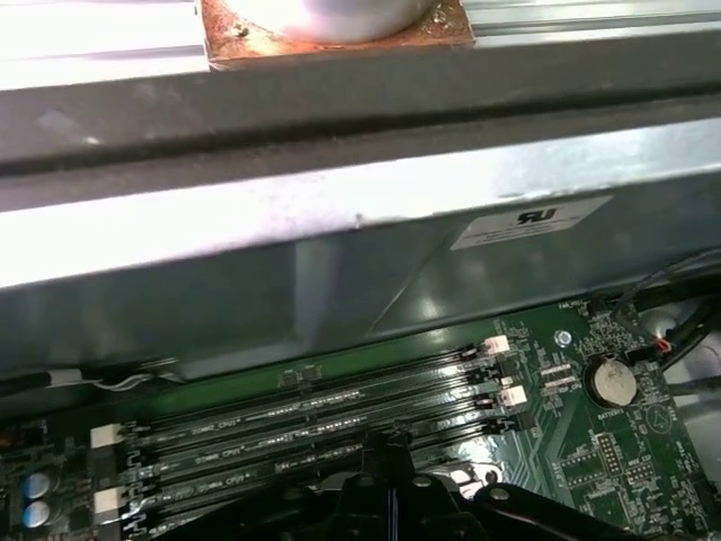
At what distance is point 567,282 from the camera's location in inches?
6.71

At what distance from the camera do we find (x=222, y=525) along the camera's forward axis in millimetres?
95

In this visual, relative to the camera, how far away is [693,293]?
0.788 ft

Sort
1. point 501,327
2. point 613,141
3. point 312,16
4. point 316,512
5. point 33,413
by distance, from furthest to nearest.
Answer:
point 312,16, point 501,327, point 33,413, point 316,512, point 613,141

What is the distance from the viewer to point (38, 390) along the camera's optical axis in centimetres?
13.2

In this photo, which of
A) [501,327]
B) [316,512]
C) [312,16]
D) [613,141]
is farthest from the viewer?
[312,16]

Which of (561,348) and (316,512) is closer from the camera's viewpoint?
(316,512)

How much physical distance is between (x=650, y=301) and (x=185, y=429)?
0.23 metres

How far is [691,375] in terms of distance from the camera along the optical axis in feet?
0.74

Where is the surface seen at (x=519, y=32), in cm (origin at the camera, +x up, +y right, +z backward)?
(15.8, 10.4, -28.6)

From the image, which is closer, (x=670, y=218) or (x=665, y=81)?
(x=665, y=81)

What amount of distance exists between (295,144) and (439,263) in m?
0.07

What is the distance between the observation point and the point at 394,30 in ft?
0.85

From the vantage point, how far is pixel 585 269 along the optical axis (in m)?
0.15

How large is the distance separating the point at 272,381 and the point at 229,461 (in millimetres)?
33

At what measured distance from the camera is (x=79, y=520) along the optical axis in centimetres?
15.7

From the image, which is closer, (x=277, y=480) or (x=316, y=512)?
(x=316, y=512)

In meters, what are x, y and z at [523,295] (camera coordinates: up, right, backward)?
(-0.008, 0.066, -0.178)

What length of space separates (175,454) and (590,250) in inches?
6.27

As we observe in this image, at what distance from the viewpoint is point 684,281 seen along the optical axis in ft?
0.79

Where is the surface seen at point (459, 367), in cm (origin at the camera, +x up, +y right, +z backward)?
(-3.9, 4.3, -19.0)

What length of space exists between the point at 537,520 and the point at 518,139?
3.52 inches

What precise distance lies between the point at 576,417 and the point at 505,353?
1.85 inches
